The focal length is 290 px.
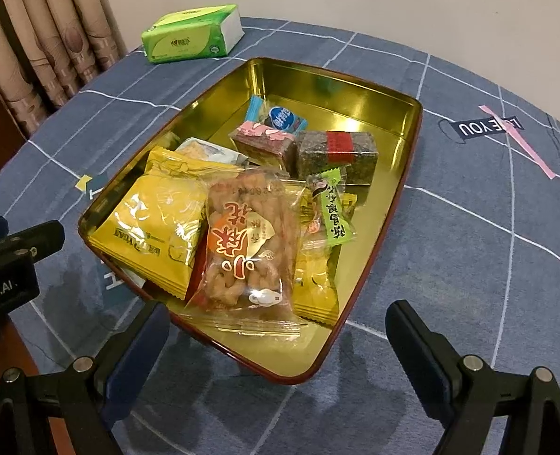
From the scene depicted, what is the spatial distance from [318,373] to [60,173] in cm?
33.2

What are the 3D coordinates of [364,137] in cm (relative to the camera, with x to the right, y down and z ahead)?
(6.4, -6.8, 20.3)

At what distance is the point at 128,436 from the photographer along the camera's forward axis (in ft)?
0.432

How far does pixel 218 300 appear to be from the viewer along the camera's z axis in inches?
5.29

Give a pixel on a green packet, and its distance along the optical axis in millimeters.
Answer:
(335,210), 171 millimeters

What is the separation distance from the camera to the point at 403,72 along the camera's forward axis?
0.318 meters

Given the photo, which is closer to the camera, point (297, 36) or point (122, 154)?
point (122, 154)

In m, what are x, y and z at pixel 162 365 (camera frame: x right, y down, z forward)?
(-0.075, 0.089, 0.160)

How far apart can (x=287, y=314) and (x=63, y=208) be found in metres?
0.249

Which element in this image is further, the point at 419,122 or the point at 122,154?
the point at 122,154

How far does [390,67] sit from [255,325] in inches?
14.23

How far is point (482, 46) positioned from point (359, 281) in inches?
17.01

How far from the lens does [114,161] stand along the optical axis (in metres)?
0.256

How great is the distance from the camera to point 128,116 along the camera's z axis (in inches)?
11.73

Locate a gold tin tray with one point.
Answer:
(396, 167)

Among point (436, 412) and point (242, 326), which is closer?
point (436, 412)

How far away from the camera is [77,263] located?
0.199m

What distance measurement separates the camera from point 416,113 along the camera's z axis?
21.2 centimetres

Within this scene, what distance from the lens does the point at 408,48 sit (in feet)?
1.181
